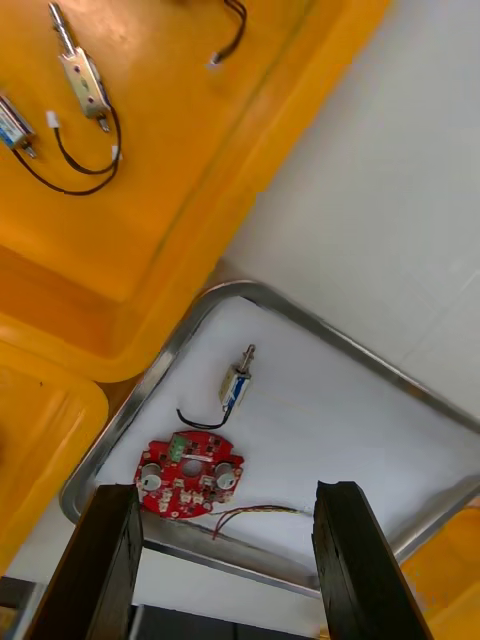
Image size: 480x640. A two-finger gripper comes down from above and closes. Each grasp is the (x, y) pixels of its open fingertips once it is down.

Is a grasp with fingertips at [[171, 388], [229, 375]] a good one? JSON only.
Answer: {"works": false, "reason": "finger_hits_object"}

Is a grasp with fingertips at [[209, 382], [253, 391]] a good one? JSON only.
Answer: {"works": true}

